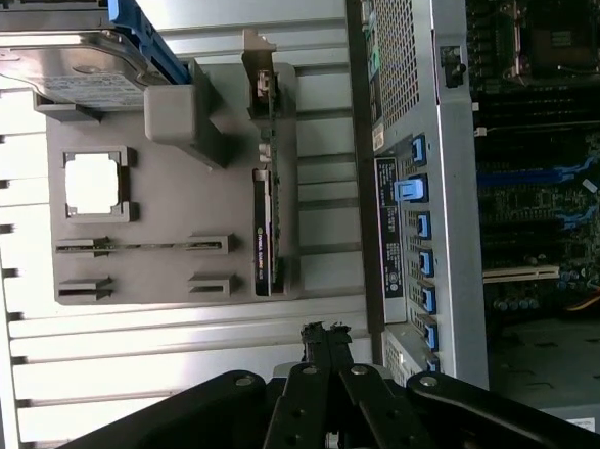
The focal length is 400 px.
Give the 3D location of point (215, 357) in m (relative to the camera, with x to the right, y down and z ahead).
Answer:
(-0.077, 0.121, 0.365)

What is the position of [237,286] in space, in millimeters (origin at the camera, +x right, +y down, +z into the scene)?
(-55, 55, 359)

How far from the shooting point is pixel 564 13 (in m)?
0.334

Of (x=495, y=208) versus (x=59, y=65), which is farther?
(x=495, y=208)

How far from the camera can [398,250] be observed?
34.4 cm

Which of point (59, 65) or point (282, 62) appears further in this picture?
point (282, 62)

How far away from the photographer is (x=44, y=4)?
0.663 feet

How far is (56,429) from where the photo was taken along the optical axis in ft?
1.207

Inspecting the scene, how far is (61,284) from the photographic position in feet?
1.105

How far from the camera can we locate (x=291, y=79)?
352 millimetres

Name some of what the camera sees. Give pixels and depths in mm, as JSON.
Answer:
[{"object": "silver metal end bracket", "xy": [259, 75], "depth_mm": 277}, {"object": "card", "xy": [265, 231], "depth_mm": 286}]

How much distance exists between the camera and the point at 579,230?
343 millimetres

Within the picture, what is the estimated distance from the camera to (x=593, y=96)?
13.27 inches

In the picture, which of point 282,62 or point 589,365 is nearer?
point 589,365

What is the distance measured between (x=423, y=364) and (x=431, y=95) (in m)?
0.162

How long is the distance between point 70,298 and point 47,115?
0.153 meters

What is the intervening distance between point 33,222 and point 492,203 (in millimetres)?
405

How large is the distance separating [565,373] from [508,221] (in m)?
0.139
